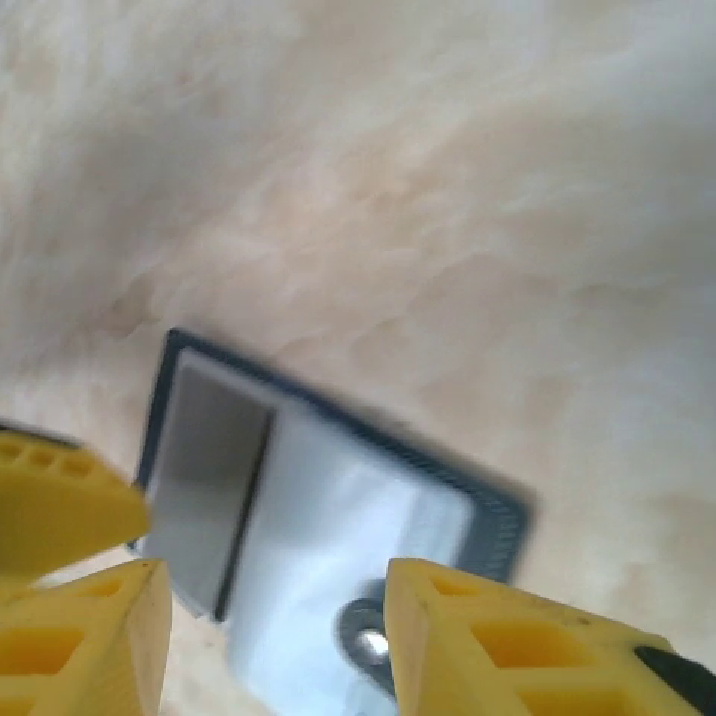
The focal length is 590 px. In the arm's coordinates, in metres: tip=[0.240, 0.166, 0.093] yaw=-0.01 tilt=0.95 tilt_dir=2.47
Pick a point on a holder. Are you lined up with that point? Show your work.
Holder: at (349, 522)
Where the gripper would land, going straight down: (513, 518)
Error right in the image ≈ -0.047 m
Error up in the image ≈ -0.005 m
Image right, in the arm's axes = (cos(yaw), sin(yaw)) = (cos(-0.01), sin(-0.01)) = (1.000, -0.010)
Image up, in the arm's axes = (-sin(yaw), cos(yaw)) = (0.010, 1.000)
Move = error right × image right + error up × image up = -0.047 × (1.000, -0.010) + (-0.005) × (0.010, 1.000) = (-0.047, -0.005) m
New position = tip + move = (0.240, 0.166) + (-0.047, -0.005) = (0.193, 0.161) m
Length of the move = √((-0.047)² + (-0.005)²) = 0.047 m
Lined up (within 0.02 m)? 0.047 ≥ 0.02, so no
